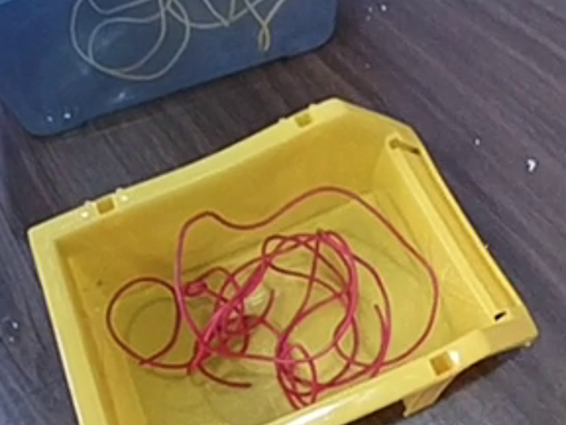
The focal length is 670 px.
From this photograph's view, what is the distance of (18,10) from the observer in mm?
275

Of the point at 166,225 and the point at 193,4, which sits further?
the point at 193,4

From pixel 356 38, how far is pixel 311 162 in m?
0.133

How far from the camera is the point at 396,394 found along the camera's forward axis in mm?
220

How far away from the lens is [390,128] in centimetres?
30.2

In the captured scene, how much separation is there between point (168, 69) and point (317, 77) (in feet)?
0.284

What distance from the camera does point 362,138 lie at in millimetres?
294

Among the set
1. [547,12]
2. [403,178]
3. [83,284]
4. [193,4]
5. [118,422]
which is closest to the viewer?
[118,422]

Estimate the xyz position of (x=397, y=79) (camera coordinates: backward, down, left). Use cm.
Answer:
(-37.4, -7.4, -6.7)

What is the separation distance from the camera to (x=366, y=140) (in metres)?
0.297

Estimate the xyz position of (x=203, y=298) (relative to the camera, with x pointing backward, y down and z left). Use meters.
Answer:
(-0.317, 0.041, 0.037)

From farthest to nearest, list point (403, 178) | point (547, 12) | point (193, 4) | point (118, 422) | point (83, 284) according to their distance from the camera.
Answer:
point (547, 12), point (193, 4), point (403, 178), point (83, 284), point (118, 422)

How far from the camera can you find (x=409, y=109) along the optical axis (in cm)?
36.4

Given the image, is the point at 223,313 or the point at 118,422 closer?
the point at 118,422

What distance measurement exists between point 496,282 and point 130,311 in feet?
0.552

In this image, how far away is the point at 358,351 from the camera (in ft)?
0.995

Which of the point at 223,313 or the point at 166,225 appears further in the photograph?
the point at 223,313

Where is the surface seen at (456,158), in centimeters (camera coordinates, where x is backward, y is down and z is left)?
(-34.8, -2.7, -9.3)

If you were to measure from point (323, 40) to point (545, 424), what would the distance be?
0.242 m

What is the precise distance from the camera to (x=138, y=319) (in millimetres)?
316

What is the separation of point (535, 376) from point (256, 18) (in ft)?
0.749

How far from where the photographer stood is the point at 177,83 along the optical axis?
371mm
